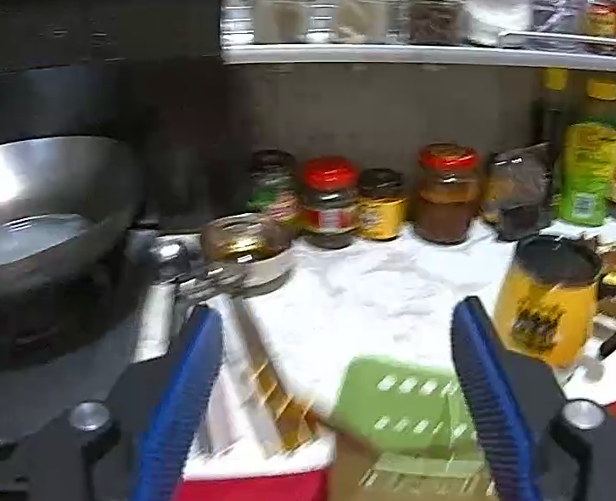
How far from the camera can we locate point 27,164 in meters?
0.624

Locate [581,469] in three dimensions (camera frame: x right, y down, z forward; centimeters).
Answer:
(4.2, 3.6, 7.0)

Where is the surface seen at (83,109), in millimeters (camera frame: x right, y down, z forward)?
(-308, -183, 646)

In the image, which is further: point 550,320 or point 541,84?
point 541,84

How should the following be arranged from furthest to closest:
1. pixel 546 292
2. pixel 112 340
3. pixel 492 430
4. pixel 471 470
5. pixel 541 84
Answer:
pixel 541 84 → pixel 112 340 → pixel 546 292 → pixel 471 470 → pixel 492 430

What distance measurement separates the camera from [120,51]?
61.7 centimetres

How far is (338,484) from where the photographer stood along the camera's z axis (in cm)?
29.6

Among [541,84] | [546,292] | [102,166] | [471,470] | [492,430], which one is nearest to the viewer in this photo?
[492,430]

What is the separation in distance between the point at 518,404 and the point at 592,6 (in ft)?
2.330

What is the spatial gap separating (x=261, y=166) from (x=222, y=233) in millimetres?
106

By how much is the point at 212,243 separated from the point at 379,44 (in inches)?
12.30

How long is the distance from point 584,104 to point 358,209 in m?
0.391

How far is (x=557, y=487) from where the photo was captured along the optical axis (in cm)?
6.8

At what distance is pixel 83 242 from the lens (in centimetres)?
44.9

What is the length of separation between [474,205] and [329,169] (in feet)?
0.717

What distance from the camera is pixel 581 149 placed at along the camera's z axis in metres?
0.724

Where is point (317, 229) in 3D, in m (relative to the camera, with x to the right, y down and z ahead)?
(0.013, -0.028, 0.712)

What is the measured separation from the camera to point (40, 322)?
21.10 inches

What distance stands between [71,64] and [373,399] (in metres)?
0.570

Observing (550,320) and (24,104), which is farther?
(24,104)

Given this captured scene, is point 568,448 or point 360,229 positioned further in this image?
point 360,229

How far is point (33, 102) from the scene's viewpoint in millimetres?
629

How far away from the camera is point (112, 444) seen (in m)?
0.081
